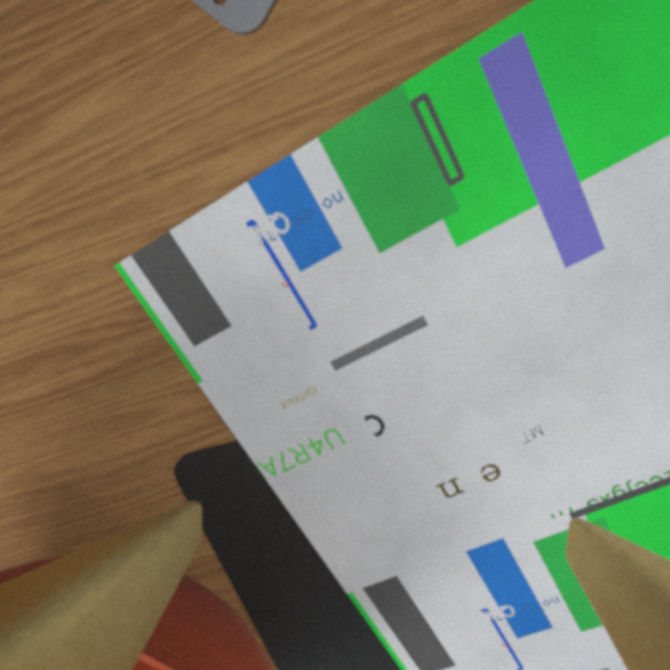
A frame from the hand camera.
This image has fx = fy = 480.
front-most of pixel <413, 618>, pixel <465, 112>: pixel <465, 112>
front-most of pixel <286, 311>, pixel <468, 82>: pixel <468, 82>
pixel <98, 42> observed depth (inches): 6.0
lens-to-pixel <315, 47> distance (inches): 5.7
